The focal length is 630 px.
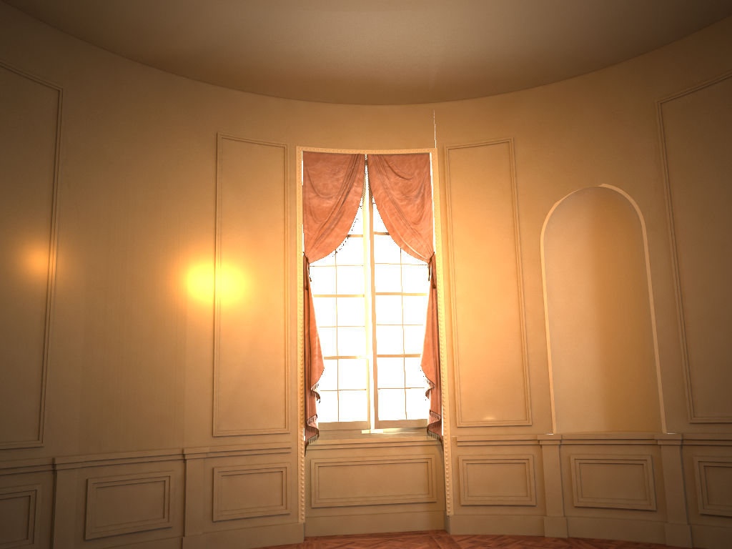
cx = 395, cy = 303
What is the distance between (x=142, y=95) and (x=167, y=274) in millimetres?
1607

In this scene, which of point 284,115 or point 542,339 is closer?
point 542,339

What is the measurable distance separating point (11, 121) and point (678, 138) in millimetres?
5345

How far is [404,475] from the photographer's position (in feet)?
20.2

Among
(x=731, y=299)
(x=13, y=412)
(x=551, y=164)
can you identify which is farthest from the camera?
(x=551, y=164)

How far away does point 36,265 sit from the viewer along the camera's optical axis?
475 cm

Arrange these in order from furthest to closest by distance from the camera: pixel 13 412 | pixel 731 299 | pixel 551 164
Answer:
pixel 551 164, pixel 731 299, pixel 13 412

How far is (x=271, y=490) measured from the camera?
569 centimetres

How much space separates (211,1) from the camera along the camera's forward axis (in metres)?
4.82

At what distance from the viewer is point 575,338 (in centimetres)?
613

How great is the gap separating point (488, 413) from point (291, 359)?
192 centimetres

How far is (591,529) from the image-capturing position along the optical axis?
5490 millimetres

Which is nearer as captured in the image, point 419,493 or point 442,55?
point 442,55

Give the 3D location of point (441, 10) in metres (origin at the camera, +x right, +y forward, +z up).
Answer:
(0.37, 5.03, 2.33)

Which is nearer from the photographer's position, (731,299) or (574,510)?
(731,299)

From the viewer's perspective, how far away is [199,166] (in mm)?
5843

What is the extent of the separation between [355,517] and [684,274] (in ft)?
12.1

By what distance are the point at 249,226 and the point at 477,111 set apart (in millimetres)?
2576

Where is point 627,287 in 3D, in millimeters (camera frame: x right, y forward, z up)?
(2202, 6018, 152)

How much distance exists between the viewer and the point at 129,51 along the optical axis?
17.9 feet

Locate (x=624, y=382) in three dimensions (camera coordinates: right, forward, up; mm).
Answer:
(2154, 5958, -743)

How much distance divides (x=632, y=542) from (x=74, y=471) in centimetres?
446

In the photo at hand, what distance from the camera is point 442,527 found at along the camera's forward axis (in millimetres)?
6088
